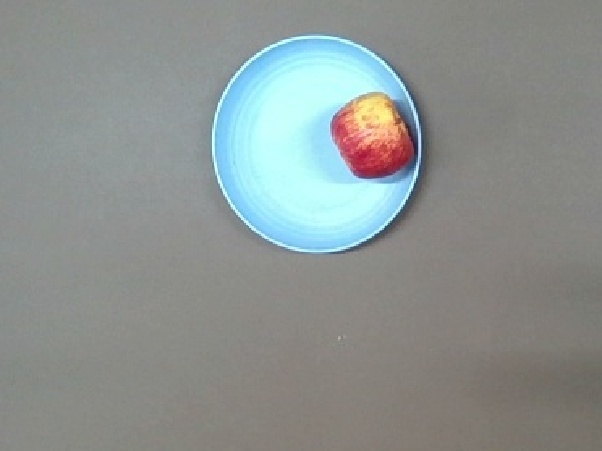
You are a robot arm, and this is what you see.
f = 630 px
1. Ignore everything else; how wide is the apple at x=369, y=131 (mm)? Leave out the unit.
61
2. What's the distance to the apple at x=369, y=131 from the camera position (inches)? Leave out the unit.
21.0
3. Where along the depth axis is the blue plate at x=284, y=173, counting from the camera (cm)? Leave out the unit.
61.4
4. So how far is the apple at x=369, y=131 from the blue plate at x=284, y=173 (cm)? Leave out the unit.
12.0
